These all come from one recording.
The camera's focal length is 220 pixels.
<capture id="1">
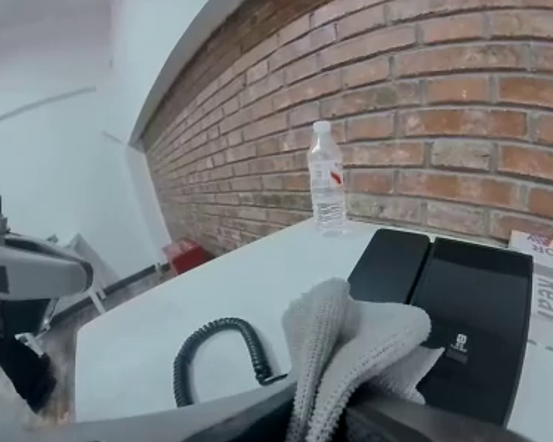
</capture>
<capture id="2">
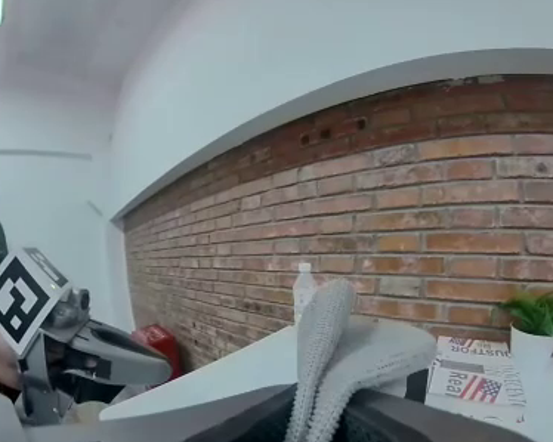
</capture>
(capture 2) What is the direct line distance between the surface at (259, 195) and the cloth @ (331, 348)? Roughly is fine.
About 811 mm
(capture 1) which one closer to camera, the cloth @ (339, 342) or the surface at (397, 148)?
The cloth @ (339, 342)
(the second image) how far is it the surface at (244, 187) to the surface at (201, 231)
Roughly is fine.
About 373 mm
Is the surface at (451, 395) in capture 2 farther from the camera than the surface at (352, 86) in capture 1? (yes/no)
No
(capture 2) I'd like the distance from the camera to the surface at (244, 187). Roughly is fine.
About 939 mm
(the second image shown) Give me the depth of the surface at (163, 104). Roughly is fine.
About 1280 mm
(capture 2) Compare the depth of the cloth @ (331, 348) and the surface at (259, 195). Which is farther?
The surface at (259, 195)
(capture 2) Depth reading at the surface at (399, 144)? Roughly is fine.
About 547 mm
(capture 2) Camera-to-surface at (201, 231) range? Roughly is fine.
About 1144 mm
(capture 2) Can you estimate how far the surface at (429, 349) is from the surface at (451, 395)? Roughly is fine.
About 303 mm
